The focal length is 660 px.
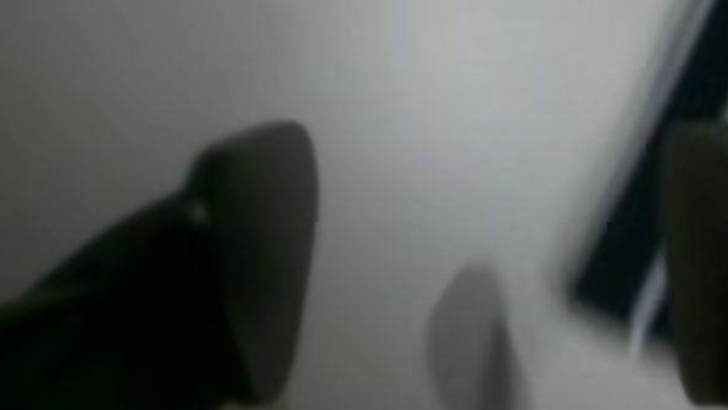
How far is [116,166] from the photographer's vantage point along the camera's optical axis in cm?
27.5

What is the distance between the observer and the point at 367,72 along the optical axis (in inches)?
9.59

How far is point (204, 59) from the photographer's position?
0.266 m

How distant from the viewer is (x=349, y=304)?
23.8 cm

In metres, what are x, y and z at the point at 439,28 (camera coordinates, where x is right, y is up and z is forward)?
(0.027, 0.063, 0.235)

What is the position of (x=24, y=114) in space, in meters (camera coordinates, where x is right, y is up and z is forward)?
(-0.129, 0.036, 0.291)

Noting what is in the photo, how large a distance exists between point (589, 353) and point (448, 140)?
87mm

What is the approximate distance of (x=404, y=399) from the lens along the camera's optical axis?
229 millimetres

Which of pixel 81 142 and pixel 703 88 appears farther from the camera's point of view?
pixel 81 142

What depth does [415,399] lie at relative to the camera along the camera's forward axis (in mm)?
228

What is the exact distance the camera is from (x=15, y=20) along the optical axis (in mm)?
294

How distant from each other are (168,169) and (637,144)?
17.2 cm

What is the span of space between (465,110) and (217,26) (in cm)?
10.2

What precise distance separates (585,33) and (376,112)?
3.10 inches

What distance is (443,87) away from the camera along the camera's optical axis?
0.233 m

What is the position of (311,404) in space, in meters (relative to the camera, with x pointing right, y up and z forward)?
(-0.017, -0.069, 0.240)

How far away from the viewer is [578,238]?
0.212 m

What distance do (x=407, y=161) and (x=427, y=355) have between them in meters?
0.067

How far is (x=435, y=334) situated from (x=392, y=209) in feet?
0.151
